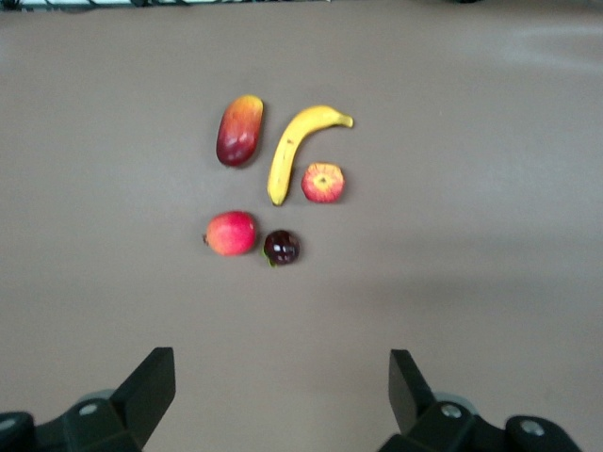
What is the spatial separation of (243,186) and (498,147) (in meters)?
0.441

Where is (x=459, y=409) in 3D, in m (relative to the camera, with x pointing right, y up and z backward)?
(0.044, -0.051, -0.104)

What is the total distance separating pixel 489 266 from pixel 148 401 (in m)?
0.626

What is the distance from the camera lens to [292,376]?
26.00 inches

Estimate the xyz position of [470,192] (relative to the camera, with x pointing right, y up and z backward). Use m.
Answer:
(0.284, 0.064, -0.621)

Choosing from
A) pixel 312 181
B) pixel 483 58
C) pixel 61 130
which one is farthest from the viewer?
pixel 61 130

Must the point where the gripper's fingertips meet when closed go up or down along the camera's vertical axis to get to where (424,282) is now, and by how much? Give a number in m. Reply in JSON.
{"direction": "down", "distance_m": 0.028}

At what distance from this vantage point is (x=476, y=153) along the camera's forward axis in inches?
24.26

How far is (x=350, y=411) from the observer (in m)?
0.660

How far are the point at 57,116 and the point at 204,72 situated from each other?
10.92 inches

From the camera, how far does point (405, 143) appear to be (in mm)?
622

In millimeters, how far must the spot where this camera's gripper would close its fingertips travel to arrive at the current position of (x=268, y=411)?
576

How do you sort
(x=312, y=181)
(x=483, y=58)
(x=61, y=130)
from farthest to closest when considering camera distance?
(x=61, y=130), (x=483, y=58), (x=312, y=181)

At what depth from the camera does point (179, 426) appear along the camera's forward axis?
2.229ft

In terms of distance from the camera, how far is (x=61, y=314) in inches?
26.41

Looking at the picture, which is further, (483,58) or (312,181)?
(483,58)

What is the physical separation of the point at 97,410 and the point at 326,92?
1.974 feet

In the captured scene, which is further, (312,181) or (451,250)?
(451,250)

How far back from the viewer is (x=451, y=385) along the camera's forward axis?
2.118 ft

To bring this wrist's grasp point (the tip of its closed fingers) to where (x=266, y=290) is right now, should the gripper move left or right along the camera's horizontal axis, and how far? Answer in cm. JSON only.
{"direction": "left", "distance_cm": 5.8}

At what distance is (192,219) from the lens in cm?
64.8

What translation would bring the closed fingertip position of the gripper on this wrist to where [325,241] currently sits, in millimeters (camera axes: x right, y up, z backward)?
(47, 42, -475)

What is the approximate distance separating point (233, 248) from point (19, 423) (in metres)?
0.491

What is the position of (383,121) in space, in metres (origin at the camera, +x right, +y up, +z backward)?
(0.135, 0.186, -0.622)

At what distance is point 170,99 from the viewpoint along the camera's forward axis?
0.635 meters

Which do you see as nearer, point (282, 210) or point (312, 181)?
point (312, 181)

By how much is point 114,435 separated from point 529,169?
2.280 feet
